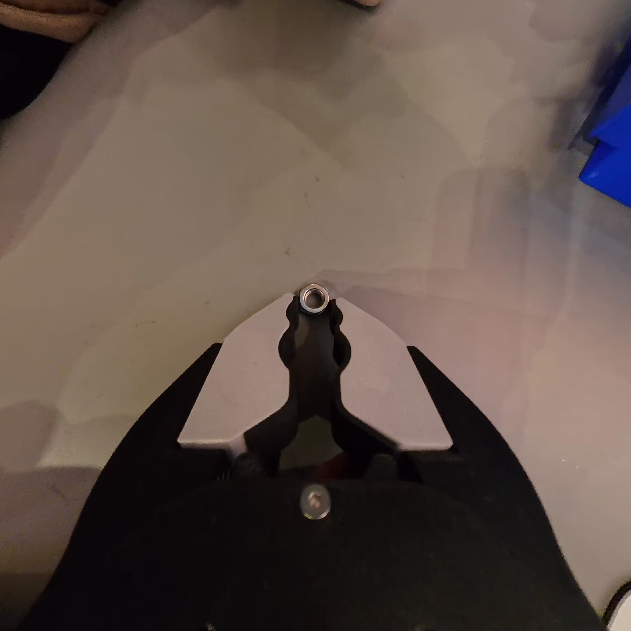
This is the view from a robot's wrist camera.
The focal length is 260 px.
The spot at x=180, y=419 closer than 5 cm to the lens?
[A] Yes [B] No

B

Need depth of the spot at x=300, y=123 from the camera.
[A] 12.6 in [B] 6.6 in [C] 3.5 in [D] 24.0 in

B

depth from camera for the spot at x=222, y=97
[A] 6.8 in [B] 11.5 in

A

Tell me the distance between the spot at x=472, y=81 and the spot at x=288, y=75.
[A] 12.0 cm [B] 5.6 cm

A

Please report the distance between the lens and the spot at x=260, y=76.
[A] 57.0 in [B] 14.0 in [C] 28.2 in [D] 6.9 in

D

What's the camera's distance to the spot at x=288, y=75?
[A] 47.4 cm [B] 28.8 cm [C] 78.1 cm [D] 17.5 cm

D

